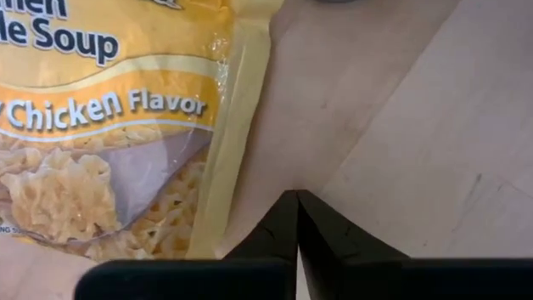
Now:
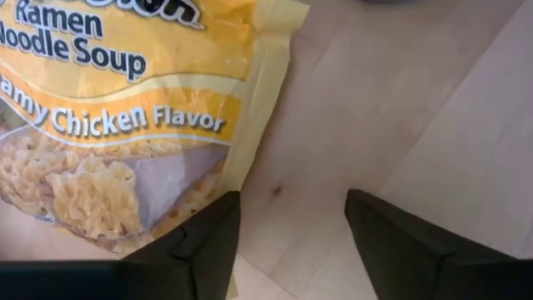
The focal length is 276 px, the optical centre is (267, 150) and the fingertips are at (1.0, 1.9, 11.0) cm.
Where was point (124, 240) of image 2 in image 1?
[98, 242]
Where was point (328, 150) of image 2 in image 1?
[281, 149]
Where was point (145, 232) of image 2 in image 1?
[123, 230]
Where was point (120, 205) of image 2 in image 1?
[93, 203]
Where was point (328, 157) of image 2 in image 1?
[280, 156]
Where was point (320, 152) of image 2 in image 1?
[274, 151]
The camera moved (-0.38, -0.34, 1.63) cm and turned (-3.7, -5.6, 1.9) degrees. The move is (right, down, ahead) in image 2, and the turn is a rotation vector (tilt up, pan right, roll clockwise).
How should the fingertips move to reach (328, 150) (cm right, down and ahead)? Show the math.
Same point in image 1: (281, 149)
Lens distortion: small
Without the rotation = (281, 149) rotated by (3.7, 5.6, -1.9) degrees = (308, 130)
Parallax in x = 308 - 328 = -20 px
Pixels from centre = 308 - 267 = 41 px
Depth = (focal length × move right - pixels from centre × move ahead) / parallax = (276 × (-0.38) - 41 × 1.63) / (-20) = (-104.88 - 66.83) / (-20) = -171.71 / (-20) = 8.6 cm
Right of the camera = (x - centre x) × depth / focal length = (328 - 267) × 8.6 / 276 = 1.9 cm
Down from the camera = (y - centre y) × depth / focal length = (150 - 150) × 8.6 / 276 = 0.0 cm
Offset = (right, down, depth) - fingertips = (1.9, 0.0, 8.6) - (1.0, 1.9, 11.0) = (0.9, -1.9, -2.4) cm
If I closed now, would that point be between the fingertips? no
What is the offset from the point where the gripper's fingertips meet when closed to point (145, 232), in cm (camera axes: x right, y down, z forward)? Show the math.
Same point in image 1: (123, 230)
Lens distortion: small
Without the rotation = (123, 230) rotated by (3.7, 5.6, -1.9) degrees = (160, 212)
Parallax in y = 212 - 232 = -20 px
Pixels from centre = 212 - 150 = 62 px
Depth = (focal length × move down - pixels from centre × move ahead) / parallax = (276 × (-0.34) - 62 × 1.63) / (-20) = (-93.84 - 101.06) / (-20) = -194.9 / (-20) = 9.7 cm
Right of the camera = (x - centre x) × depth / focal length = (145 - 267) × 9.7 / 276 = -4.3 cm
Down from the camera = (y - centre y) × depth / focal length = (232 - 150) × 9.7 / 276 = 2.9 cm
Offset = (right, down, depth) - fingertips = (-4.3, 2.9, 9.7) - (1.0, 1.9, 11.0) = (-5.3, 1.0, -1.3) cm
If I closed now, would that point be between the fingertips? no
